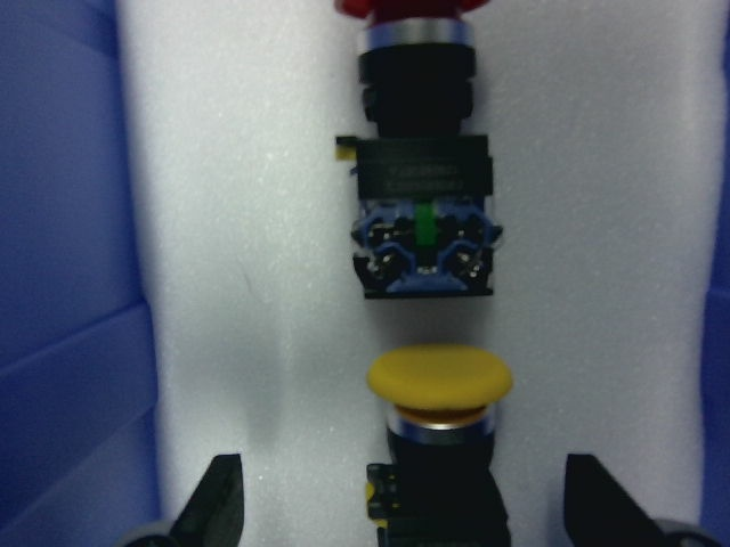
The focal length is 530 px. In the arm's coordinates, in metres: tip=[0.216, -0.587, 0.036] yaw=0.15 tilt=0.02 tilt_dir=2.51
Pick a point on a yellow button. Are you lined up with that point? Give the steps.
Yellow button: at (429, 376)
Spot straight below the gripper: (409, 465)
Gap right in the image: about 0.005 m
Gap up in the image: about 0.033 m
Image right, in the arm's axes = (cos(yaw), sin(yaw)) = (cos(0.15), sin(0.15)) = (0.989, 0.149)
Image up, in the arm's axes = (-sin(yaw), cos(yaw)) = (-0.149, 0.989)
Move = gap right * image right + gap up * image up = 0.005 * (0.989, 0.149) + 0.033 * (-0.149, 0.989) = (0.000, 0.033) m
Goal = tip + move = (0.216, -0.587) + (0.000, 0.033) = (0.216, -0.554) m
Distance to move = sqrt(0.000^2 + 0.033^2) = 0.033 m
Lined up (within 0.02 m)? 0.033 >= 0.02, so no
